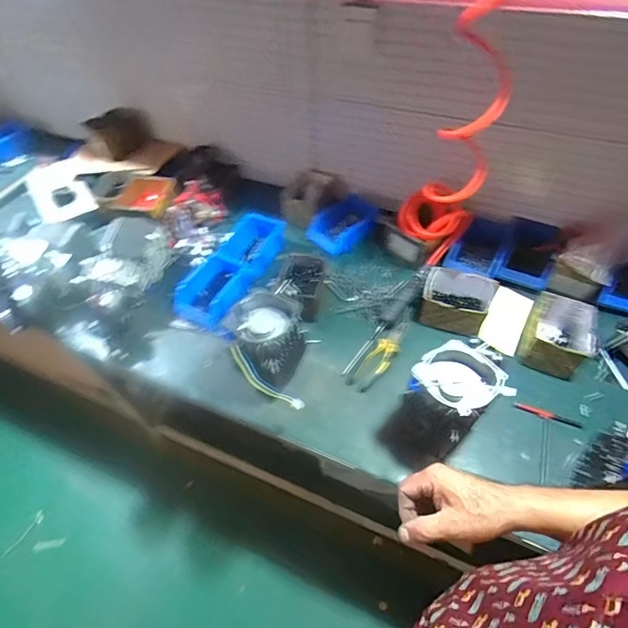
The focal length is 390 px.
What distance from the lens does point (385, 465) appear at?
2.495ft

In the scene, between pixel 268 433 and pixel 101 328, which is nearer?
pixel 268 433

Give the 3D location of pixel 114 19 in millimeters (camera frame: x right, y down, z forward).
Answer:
(-521, -768, 1015)

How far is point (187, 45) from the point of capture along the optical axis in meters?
1.009

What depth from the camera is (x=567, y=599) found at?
0.764 ft

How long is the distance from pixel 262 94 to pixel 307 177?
0.804ft

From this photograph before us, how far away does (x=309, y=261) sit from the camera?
99.5 centimetres

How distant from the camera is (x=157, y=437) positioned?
1.437 m

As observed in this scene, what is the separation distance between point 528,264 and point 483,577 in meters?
0.859

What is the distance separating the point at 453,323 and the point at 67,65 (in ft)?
4.460

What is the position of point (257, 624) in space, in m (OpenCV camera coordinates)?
(-0.170, 0.926, 1.160)

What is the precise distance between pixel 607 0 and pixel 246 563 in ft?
4.999

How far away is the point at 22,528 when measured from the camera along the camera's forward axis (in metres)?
1.395

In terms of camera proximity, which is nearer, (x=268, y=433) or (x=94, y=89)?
(x=268, y=433)

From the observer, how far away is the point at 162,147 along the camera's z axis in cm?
126.6

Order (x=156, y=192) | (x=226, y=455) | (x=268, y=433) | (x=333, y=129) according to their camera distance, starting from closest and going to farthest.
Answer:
(x=268, y=433) < (x=333, y=129) < (x=156, y=192) < (x=226, y=455)

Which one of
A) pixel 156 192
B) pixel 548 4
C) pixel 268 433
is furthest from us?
pixel 156 192

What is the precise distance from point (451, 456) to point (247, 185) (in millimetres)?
1019

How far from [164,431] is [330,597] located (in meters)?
0.781

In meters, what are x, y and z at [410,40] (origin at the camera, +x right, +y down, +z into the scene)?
(0.196, -0.559, 0.795)

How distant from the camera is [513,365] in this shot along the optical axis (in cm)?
88.0

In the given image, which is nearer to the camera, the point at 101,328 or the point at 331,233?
the point at 101,328

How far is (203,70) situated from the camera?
1.059 meters
